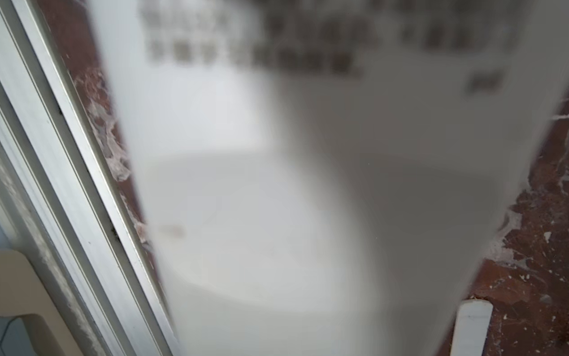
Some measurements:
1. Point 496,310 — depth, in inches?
Estimated at 9.1 inches.
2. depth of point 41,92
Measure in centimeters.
20.3 centimeters.
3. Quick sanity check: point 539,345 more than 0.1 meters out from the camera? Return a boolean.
true
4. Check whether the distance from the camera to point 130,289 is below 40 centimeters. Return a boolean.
true
